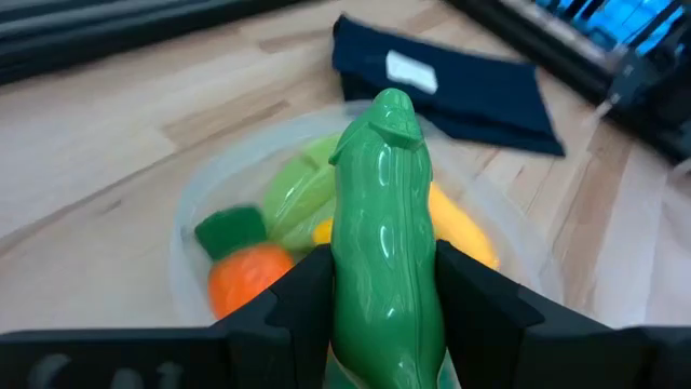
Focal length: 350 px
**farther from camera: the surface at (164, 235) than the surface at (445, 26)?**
nope

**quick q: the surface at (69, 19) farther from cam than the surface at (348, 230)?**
yep

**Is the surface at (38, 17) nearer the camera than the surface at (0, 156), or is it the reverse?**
the surface at (0, 156)

